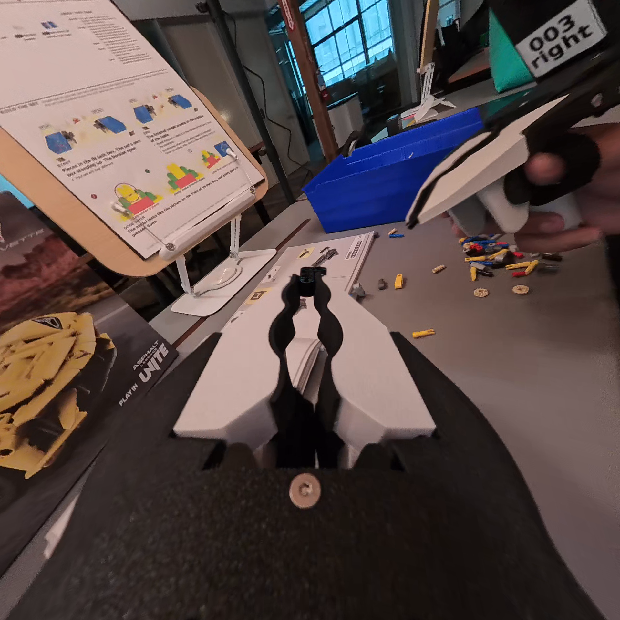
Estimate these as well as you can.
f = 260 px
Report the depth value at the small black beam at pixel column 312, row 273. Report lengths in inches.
5.5 in
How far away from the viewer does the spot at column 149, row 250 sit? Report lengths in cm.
37.9 cm
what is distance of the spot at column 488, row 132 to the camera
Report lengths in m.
0.185 m
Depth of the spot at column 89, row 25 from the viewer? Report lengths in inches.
15.9 in
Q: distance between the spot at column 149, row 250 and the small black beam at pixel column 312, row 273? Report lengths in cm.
34.1 cm
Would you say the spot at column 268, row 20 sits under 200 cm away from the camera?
Nope
